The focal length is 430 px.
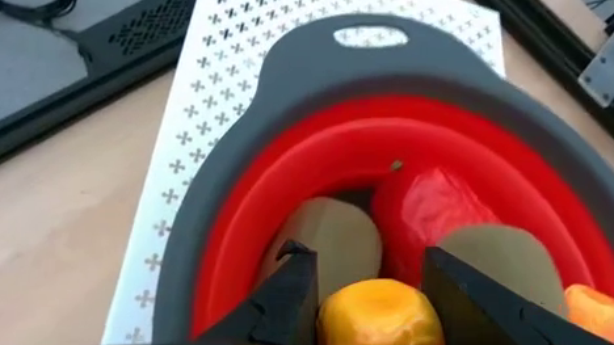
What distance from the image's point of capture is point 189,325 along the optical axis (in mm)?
116

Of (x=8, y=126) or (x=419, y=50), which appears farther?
(x=8, y=126)

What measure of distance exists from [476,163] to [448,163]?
0.015 meters

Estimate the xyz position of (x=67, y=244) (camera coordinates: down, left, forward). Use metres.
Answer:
(0.052, 0.170, 0.310)

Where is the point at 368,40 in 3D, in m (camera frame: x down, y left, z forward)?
(-0.053, -0.024, 0.169)

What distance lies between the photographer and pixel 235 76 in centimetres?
23.9

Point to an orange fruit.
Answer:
[379, 333]

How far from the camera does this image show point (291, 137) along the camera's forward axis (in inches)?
6.41

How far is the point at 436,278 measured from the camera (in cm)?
9.0

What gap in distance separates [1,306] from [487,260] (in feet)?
1.009

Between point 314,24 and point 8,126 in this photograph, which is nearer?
point 314,24

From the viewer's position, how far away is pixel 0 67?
4.009ft

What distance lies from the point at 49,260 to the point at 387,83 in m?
0.268

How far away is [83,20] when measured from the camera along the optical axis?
1.337 metres

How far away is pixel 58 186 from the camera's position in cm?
32.4

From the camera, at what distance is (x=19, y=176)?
32.0 centimetres

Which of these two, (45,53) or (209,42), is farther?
(45,53)

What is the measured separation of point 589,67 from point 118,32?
2.264 ft
